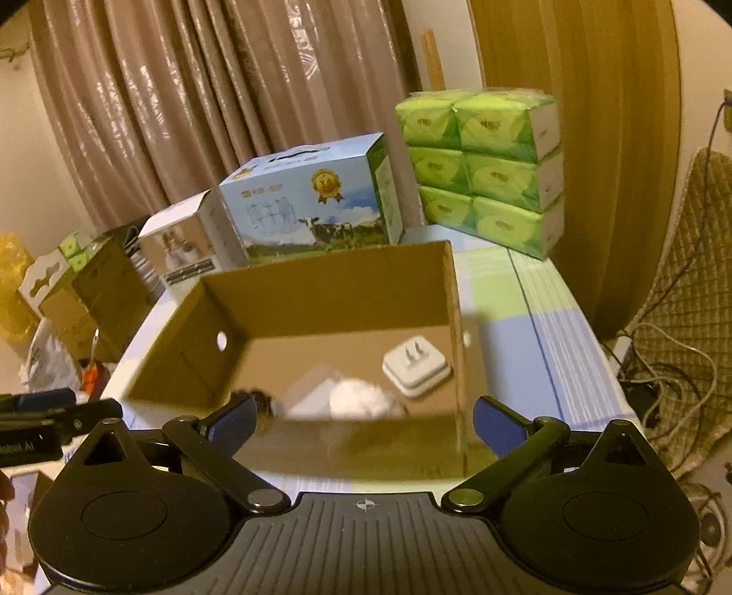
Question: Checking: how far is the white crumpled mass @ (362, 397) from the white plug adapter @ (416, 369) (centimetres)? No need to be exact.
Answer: 7 centimeters

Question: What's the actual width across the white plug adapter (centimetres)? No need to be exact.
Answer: 6 centimeters

